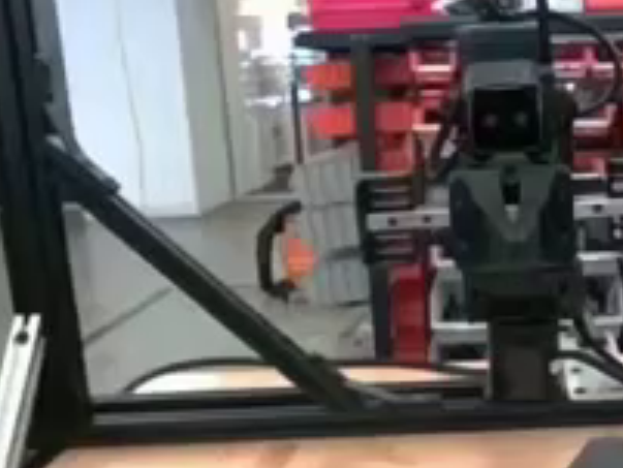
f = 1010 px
In this photo, of point (x=472, y=122) and point (x=162, y=69), the one closer to the camera is point (x=472, y=122).
Comparing point (x=150, y=103) with point (x=509, y=122), the nearer to the camera is point (x=509, y=122).
From the lens, point (x=66, y=268) is about 78.5 cm away.
Between point (x=224, y=41) and point (x=29, y=463), the object deeper in the scene is point (x=224, y=41).
distance from point (x=472, y=122) to point (x=224, y=41) is roughly 505.5 cm
